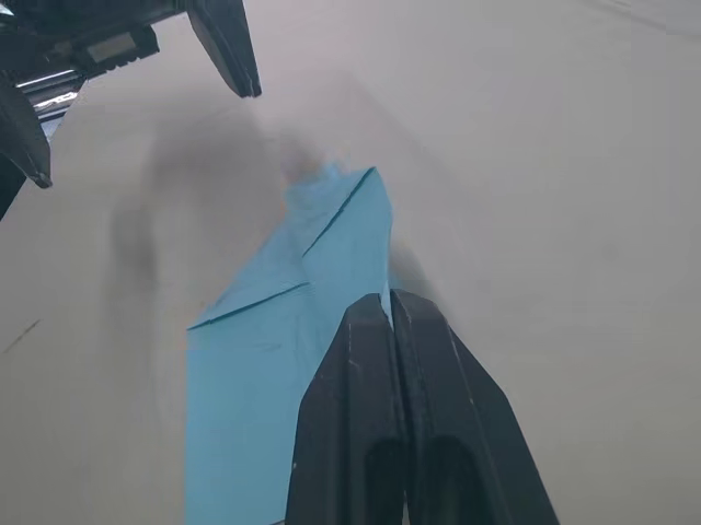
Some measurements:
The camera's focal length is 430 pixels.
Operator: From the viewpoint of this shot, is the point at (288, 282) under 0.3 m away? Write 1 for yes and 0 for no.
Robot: 1
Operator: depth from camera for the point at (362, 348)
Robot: Approximately 0.069 m.
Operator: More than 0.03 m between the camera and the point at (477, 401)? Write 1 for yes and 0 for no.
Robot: 1
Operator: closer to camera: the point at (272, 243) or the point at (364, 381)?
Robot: The point at (364, 381).
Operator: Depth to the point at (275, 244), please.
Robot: Approximately 0.170 m.
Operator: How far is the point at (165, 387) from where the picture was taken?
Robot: Approximately 0.146 m.
